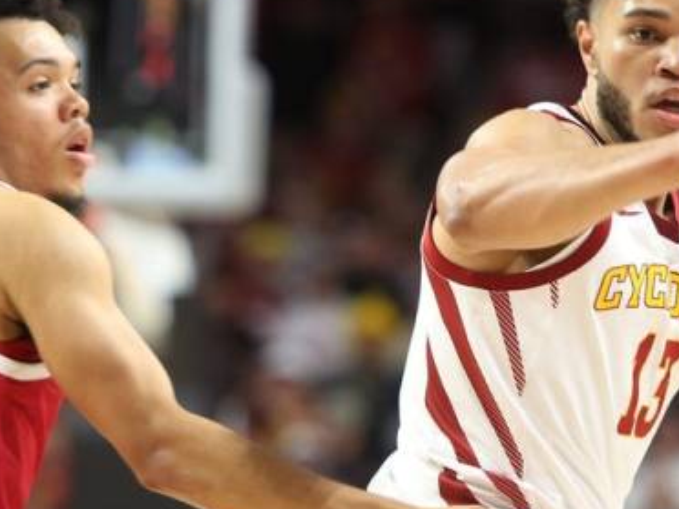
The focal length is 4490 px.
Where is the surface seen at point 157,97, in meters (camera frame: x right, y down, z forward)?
(-0.76, -0.66, 18.75)

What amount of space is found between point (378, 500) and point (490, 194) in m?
0.68

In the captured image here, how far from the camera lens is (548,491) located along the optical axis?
9.18 meters

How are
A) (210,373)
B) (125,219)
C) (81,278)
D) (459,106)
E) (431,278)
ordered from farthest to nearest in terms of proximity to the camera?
(459,106)
(210,373)
(125,219)
(431,278)
(81,278)

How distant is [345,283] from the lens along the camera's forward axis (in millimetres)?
26454

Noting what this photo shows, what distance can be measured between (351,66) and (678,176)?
2346 cm

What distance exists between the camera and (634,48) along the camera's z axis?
9.41 metres

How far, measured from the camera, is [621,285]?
9188 mm

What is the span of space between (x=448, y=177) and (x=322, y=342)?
17258mm

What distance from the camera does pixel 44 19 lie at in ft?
29.0

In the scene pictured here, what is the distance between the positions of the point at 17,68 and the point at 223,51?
10.2 meters

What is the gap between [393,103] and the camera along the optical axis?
30538 mm

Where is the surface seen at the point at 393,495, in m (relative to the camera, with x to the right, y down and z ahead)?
(0.11, 0.50, 9.37)

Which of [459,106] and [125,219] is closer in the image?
[125,219]

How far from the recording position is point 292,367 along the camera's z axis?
83.4ft

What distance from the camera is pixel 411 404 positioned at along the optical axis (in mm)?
9536

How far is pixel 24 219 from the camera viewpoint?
26.1 feet

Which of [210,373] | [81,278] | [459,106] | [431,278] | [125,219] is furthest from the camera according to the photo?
[459,106]

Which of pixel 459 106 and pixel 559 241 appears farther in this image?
pixel 459 106

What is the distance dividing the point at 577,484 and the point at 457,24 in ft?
73.7

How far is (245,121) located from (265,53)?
42.2 feet

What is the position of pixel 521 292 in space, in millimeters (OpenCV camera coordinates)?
(369, 78, 9113)

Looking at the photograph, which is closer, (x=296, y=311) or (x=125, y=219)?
(x=125, y=219)
